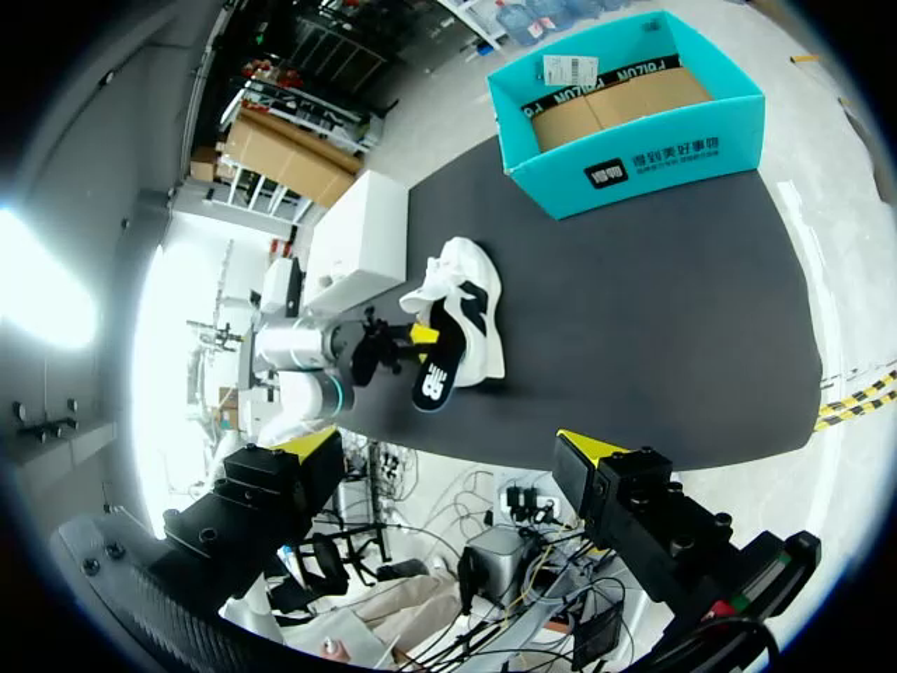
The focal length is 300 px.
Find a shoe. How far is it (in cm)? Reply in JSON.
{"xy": [456, 300], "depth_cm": 46.5}
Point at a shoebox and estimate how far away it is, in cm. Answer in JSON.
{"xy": [631, 105], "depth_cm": 35.3}
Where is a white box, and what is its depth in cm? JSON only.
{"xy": [369, 269], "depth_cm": 65.6}
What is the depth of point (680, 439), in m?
0.287
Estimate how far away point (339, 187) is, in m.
3.376
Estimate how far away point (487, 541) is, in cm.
98.5
